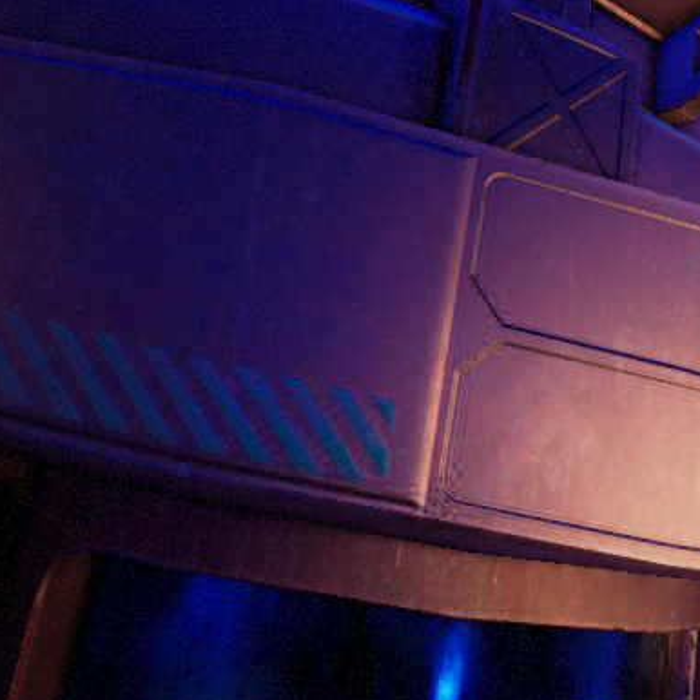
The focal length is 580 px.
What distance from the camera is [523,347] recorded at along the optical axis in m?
1.06

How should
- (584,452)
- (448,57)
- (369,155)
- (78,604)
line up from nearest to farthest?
1. (369,155)
2. (584,452)
3. (448,57)
4. (78,604)

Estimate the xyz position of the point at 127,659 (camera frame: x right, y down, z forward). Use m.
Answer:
(-0.61, 0.82, 1.65)

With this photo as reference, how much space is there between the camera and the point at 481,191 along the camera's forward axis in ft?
3.42

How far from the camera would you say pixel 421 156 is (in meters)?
1.01

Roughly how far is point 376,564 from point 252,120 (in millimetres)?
1111

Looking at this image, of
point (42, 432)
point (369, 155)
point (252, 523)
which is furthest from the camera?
point (252, 523)

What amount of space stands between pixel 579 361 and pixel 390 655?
3.58 feet

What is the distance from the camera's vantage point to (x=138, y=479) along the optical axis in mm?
1194

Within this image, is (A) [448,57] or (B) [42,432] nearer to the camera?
(B) [42,432]

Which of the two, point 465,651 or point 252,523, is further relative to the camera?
point 465,651

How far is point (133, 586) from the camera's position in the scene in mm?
1658

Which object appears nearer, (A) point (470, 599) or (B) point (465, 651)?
(A) point (470, 599)

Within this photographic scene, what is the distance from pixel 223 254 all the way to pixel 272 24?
1.82 feet

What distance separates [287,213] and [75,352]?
0.41 metres

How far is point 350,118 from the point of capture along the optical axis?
0.97 m

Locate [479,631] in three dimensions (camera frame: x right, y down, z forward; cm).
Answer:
(36, 79, 188)

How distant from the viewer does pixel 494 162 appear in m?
1.05

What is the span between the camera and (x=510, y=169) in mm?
1059

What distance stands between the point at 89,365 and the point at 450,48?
98 cm

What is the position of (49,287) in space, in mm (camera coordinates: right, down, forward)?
(-490, -103, 891)

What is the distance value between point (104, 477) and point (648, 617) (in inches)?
62.4

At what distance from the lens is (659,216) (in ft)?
3.75
